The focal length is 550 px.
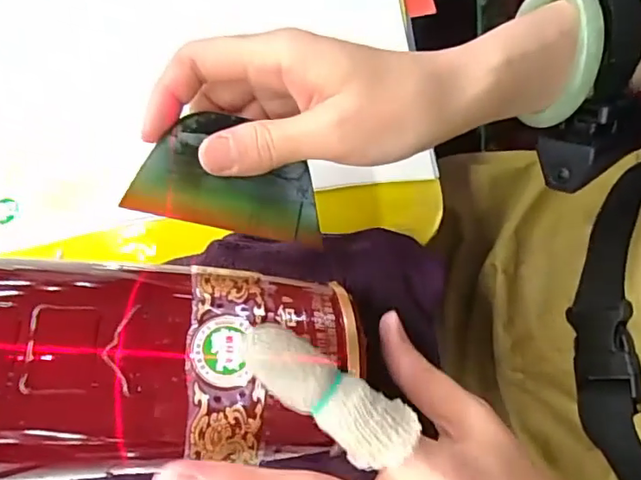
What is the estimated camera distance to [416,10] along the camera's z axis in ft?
1.26

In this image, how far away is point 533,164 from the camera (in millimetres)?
458

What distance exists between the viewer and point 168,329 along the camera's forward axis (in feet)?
0.64

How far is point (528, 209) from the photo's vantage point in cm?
40.2

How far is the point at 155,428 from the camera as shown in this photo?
0.20 meters

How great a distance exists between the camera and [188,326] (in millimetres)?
200

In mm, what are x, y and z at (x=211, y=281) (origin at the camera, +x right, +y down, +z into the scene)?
(-43, 16, 218)

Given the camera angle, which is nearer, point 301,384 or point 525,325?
point 301,384

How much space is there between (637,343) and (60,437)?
0.30 metres

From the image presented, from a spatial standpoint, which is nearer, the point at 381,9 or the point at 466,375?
the point at 466,375

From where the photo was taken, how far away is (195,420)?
7.71 inches

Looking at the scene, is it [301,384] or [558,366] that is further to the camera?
[558,366]

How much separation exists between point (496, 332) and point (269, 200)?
198 mm

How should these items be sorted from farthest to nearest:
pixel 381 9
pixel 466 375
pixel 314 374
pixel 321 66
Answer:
pixel 381 9
pixel 466 375
pixel 321 66
pixel 314 374

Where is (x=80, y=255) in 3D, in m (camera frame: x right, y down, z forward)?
(-0.141, 0.009, 0.322)

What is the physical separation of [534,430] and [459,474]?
169 mm

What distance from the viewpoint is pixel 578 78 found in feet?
0.90

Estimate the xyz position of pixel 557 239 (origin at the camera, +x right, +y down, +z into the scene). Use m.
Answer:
(0.168, 0.000, 0.388)

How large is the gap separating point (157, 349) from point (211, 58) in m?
0.13

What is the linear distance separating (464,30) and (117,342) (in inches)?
49.02

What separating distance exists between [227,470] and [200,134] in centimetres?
14.8

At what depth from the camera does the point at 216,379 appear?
7.75 inches

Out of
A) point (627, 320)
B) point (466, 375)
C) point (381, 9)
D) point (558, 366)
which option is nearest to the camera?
point (627, 320)
